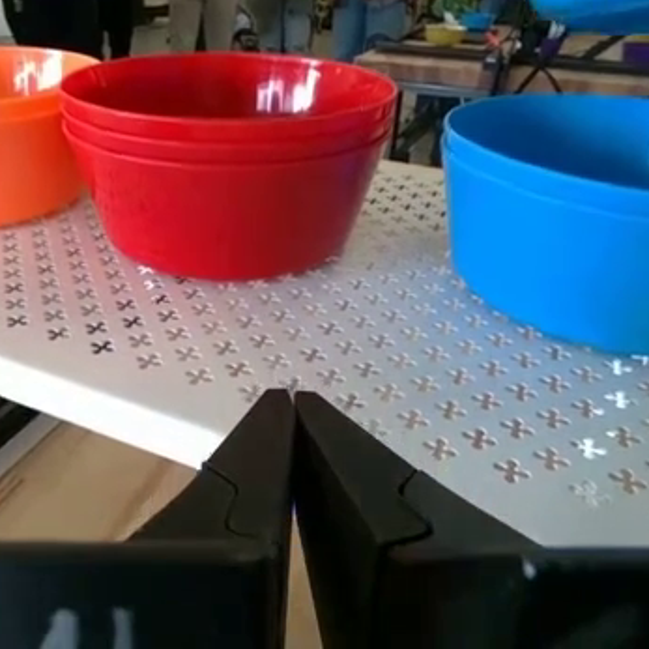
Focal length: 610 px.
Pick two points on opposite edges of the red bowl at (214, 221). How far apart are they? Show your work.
Actual size ≈ 9.2 cm
Edges: (98, 207), (358, 212)
Size in pixels = sqrt((358 - 98)^2 + (212 - 207)^2) = 260 px
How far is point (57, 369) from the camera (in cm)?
17.3
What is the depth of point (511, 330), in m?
0.19
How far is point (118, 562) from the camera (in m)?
0.03
